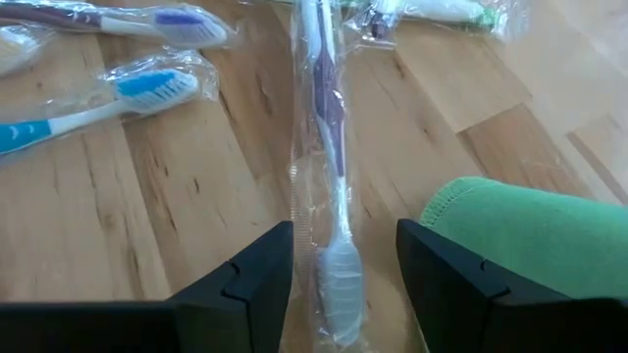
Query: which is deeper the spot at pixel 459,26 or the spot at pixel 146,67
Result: the spot at pixel 459,26
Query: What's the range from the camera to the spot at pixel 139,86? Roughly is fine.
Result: 5 inches
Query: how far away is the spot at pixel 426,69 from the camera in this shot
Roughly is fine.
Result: 6 inches
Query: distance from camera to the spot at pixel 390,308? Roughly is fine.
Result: 4 inches
